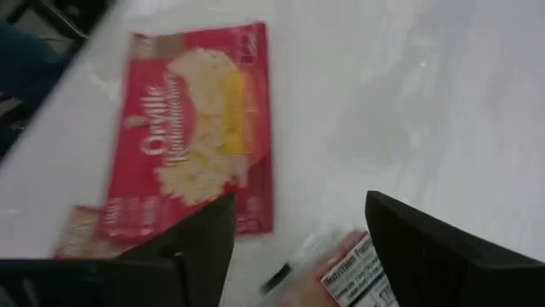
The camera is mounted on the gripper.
How far does the spot at (424, 94) lie from the point of view of this shot?

187 millimetres

If you stretched a string from the spot at (424, 94) straight to the spot at (387, 18), how long would it be?

71 millimetres

How distant is the spot at (295, 290) from the spot at (361, 228)?

52 millimetres

Measure the spot at (13, 165) to the spot at (284, 99), straight line.

213 millimetres

I need to know which is nearer the camera, the spot at (180, 214) or the spot at (284, 99).

The spot at (180, 214)

What's farther from the viewpoint: the spot at (13, 165) or the spot at (295, 290)?

The spot at (13, 165)

